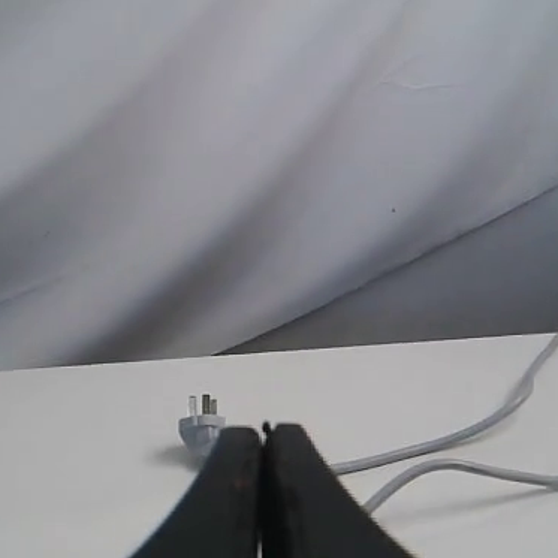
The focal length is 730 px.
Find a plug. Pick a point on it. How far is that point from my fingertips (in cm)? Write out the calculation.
Where the fingertips would meet: at (266, 508), depth ≈ 12.0 cm
Plug: at (201, 425), depth ≈ 53.2 cm
Forward = object depth − fingertip depth = 53.2 − 12.0 = 41.2 cm
Right of the fingertips ≈ -4.1 cm
Down from the fingertips ≈ 5.0 cm
Distance = √(forward² + right² + down²) = √(41.2² + (-4.1)² + 5.0²) = 41.7 cm
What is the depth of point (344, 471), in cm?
51.5
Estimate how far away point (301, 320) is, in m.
0.963
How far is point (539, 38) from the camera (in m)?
0.865
